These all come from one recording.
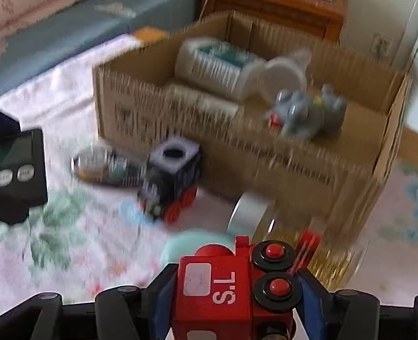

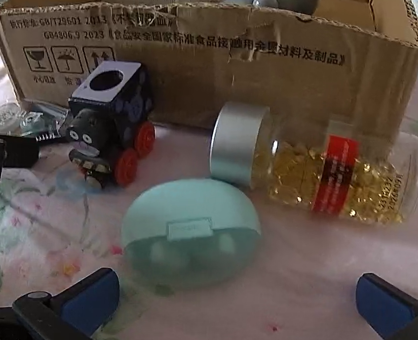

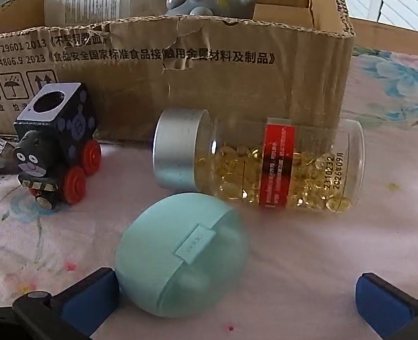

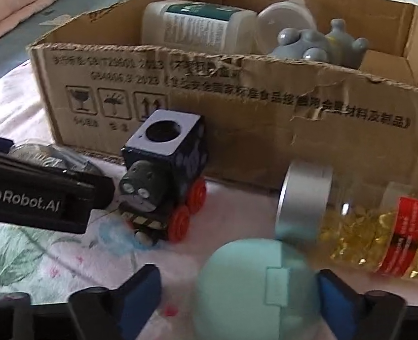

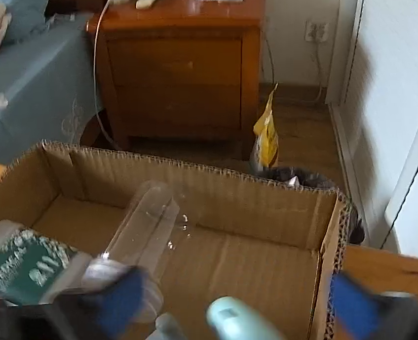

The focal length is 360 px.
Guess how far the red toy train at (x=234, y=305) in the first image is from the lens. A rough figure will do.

11cm

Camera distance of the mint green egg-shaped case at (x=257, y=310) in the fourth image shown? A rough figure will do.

11cm

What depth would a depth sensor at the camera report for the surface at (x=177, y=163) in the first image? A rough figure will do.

26cm

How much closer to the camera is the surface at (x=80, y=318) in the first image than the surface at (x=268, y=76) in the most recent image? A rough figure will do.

131cm

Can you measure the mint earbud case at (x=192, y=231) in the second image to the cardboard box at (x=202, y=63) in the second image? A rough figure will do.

8cm

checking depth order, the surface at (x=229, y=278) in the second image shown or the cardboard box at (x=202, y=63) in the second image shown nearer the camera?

the surface at (x=229, y=278) in the second image shown

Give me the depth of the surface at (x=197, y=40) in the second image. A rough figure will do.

17cm

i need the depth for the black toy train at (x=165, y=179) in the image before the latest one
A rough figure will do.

16cm

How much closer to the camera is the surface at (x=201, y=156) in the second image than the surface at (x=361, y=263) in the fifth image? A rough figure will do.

7cm

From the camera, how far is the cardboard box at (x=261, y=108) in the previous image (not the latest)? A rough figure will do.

17cm

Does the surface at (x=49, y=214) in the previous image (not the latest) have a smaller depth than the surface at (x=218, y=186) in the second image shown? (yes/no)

yes

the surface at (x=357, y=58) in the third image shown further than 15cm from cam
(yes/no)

yes

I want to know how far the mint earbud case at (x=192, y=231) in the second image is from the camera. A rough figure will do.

14cm

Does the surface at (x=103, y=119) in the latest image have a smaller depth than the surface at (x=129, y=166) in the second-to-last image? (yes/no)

no

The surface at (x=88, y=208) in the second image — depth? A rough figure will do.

18cm

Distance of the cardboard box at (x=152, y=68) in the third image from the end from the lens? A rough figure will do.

18cm

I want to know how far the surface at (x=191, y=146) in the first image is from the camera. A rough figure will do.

28cm

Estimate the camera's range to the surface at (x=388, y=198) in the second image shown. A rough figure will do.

15cm

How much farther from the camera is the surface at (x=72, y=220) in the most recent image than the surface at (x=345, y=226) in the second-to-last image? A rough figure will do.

16cm

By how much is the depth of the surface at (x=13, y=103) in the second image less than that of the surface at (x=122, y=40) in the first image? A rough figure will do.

28cm

